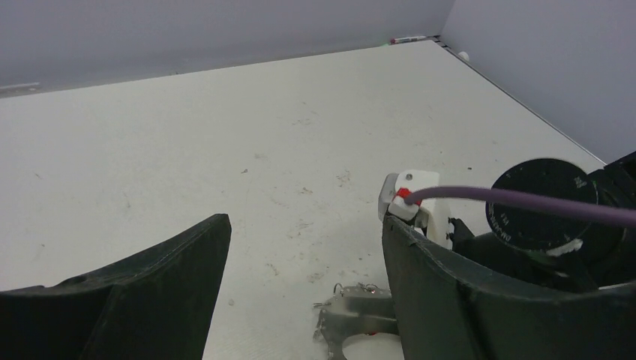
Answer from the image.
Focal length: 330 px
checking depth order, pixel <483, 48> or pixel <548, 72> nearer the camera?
Pixel <548, 72>.

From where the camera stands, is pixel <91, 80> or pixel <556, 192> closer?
Pixel <556, 192>.

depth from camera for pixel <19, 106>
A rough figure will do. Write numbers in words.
Five hundred eight millimetres.

